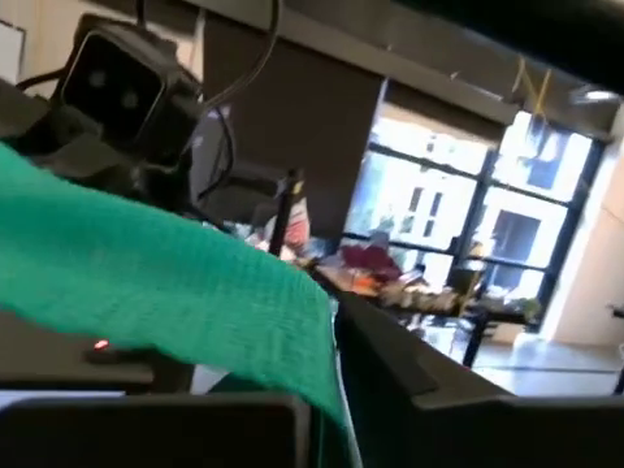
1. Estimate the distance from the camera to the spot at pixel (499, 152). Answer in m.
4.05 metres
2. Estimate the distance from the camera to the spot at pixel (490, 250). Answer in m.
4.25 metres
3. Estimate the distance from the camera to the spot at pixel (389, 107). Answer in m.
3.71 metres
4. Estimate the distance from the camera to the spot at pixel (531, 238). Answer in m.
4.36 metres
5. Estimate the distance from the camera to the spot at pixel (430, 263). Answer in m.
4.15 metres
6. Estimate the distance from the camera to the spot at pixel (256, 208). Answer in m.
3.15 metres
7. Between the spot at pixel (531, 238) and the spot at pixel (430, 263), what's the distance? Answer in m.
1.12 metres
